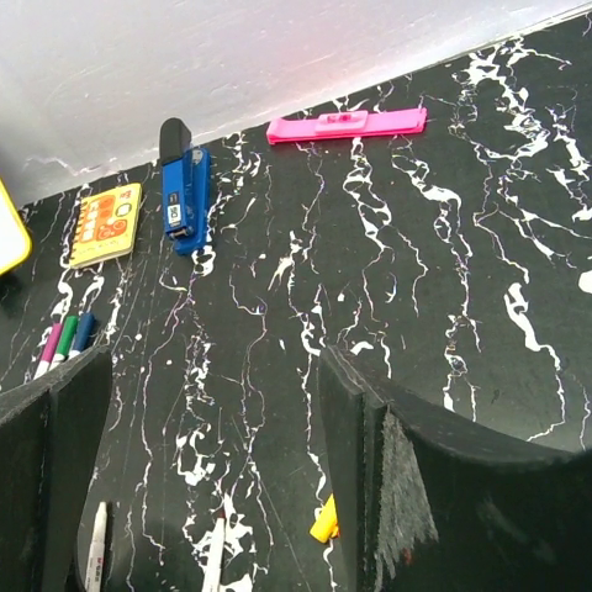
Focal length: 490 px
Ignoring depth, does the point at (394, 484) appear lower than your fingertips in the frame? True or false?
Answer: True
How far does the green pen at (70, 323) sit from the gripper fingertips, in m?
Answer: 0.370
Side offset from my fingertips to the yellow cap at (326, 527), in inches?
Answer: right by 2.4
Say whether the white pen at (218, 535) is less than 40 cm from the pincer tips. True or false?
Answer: True
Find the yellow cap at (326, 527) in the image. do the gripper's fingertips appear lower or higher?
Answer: Higher
